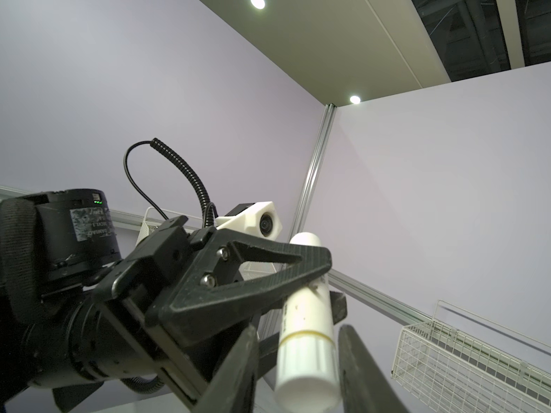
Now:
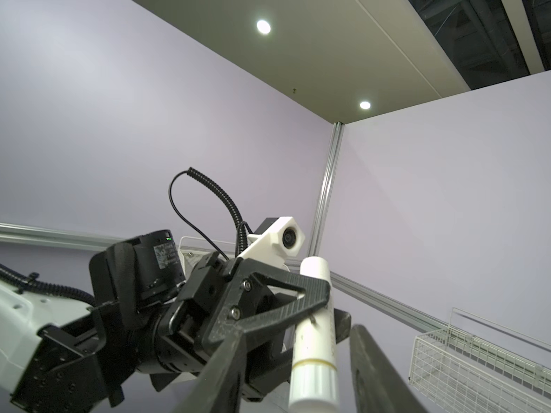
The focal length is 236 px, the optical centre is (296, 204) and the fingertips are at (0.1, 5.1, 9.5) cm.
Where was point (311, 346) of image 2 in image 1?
[309, 316]
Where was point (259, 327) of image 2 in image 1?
[244, 296]
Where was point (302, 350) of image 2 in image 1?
[297, 321]
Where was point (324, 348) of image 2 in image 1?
[324, 320]
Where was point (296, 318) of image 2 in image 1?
[291, 286]
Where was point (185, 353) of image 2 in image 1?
[127, 336]
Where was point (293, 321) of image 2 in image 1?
[287, 289]
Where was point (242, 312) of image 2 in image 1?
[218, 282]
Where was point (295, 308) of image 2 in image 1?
[290, 274]
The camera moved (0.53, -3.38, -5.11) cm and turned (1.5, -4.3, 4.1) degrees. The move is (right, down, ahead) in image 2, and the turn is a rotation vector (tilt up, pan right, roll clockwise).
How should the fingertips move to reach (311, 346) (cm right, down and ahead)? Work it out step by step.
In image 1: (309, 316)
Lens distortion: small
With the camera's turn undone = (309, 316) rotated by (-1.5, 4.3, -4.1) degrees = (336, 323)
Shift in x = 336 - 311 = 25 px
Pixels from centre = 336 - 296 = 40 px
Depth = (focal length × move right - pixels from centre × move ahead) / shift = (236 × 0.53 - 40 × (-5.11)) / 25 = (125.08 - (-204.4)) / 25 = 329.48 / 25 = 13.2 cm
Right of the camera ≈ 0.9 cm
Down from the camera ≈ 7.4 cm
From the fingertips = (right, down, depth) - fingertips = (0.9, 7.4, 13.2) - (0.1, 5.1, 9.5) = (0.8, 2.3, 3.7) cm
Would the fingertips close on that exact spot? no
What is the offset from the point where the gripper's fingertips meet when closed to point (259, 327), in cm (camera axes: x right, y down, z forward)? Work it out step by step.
In image 1: (244, 296)
Lens distortion: small, but non-square pixels can throw off triangulation
Estimated depth ≈ 14.2 cm
Right of the camera ≈ -2.2 cm
Down from the camera ≈ 6.9 cm
From the fingertips = (right, down, depth) - fingertips = (-2.2, 6.9, 14.2) - (0.1, 5.1, 9.5) = (-2.3, 1.8, 4.7) cm
Would the fingertips close on that exact spot? no
